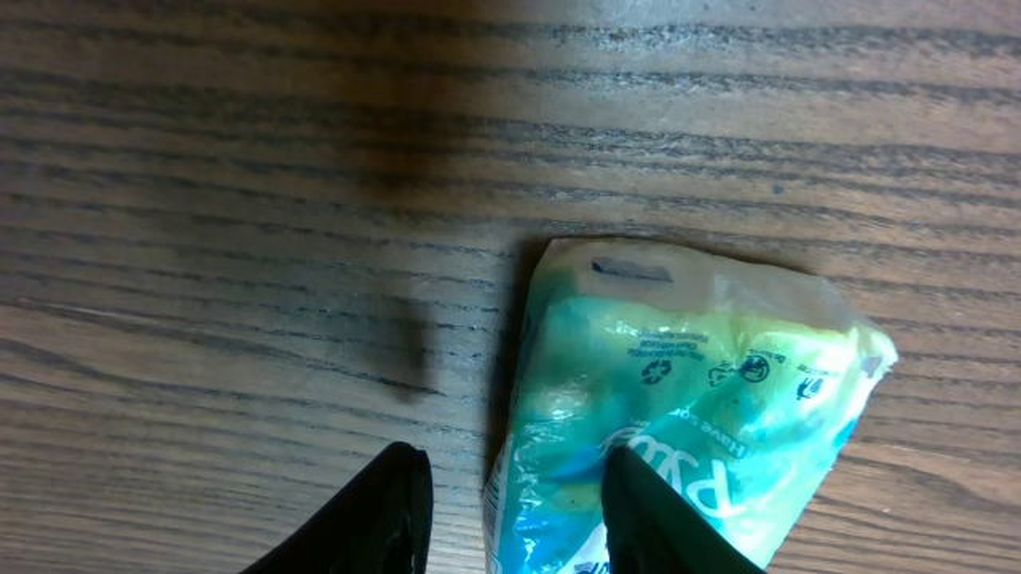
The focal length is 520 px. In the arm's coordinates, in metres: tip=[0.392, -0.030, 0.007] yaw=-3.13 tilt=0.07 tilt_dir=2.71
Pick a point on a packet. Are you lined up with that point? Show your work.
Packet: at (704, 359)
Spot straight below the gripper: (506, 471)
Error right in the picture ≈ 0.028 m
Error up in the picture ≈ 0.030 m
Picture right, in the arm's axes = (cos(yaw), sin(yaw)) = (cos(-3.13), sin(-3.13)) = (-1.000, -0.012)
Picture up, in the arm's axes = (-sin(yaw), cos(yaw)) = (0.012, -1.000)
Move = error right · picture right + error up · picture up = 0.028 · (-1.000, -0.012) + 0.030 · (0.012, -1.000) = (-0.028, -0.030) m
New position = tip + move = (0.392, -0.030) + (-0.028, -0.030) = (0.364, -0.060) m
Distance to move = √((-0.028)² + (-0.030)²) = 0.041 m
Lined up (within 0.02 m)? 0.041 ≥ 0.02, so no
